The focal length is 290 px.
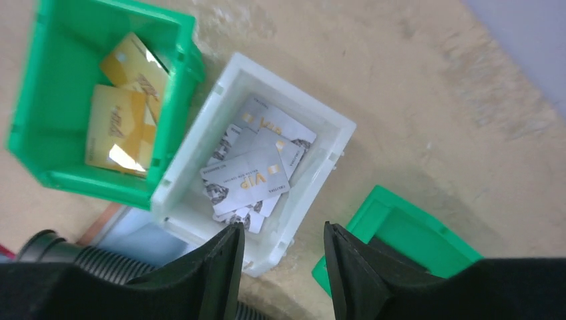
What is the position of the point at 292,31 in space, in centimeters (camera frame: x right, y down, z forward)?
(0.5, -14.6, 31.9)

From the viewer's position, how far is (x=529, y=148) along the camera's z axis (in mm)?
353

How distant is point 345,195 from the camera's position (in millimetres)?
338

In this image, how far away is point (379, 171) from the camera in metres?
0.339

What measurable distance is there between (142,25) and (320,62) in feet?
0.589

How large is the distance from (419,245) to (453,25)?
0.863ft

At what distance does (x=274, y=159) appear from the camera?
31.9cm

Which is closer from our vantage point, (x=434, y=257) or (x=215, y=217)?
(x=215, y=217)

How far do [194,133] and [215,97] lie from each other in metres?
0.034

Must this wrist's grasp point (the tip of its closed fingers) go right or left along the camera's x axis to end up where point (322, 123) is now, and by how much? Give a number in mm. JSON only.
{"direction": "right", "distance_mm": 35}

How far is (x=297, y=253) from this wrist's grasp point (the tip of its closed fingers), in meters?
0.203

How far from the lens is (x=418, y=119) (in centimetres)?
33.9

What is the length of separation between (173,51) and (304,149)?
17.1cm

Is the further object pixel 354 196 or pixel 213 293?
pixel 354 196

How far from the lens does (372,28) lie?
327 millimetres

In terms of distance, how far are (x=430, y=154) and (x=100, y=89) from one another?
373 mm

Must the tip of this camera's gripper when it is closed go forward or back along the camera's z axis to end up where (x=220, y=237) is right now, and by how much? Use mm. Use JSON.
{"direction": "back", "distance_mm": 32}

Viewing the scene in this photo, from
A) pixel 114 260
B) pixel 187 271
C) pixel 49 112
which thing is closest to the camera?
pixel 187 271

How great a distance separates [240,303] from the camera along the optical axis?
1.009ft

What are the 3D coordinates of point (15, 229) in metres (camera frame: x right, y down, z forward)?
(-0.294, 0.072, 0.308)

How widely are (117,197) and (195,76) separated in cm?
13.9

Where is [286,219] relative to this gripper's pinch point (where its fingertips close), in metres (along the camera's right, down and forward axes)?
(0.000, 0.017, 0.125)

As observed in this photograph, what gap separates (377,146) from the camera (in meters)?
0.337

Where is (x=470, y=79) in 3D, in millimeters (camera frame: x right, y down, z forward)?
(218, -100, 342)

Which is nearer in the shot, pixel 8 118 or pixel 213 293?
pixel 213 293

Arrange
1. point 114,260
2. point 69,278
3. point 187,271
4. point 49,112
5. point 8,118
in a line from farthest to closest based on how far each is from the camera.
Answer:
1. point 8,118
2. point 114,260
3. point 49,112
4. point 187,271
5. point 69,278

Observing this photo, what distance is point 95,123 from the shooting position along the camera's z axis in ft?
0.989
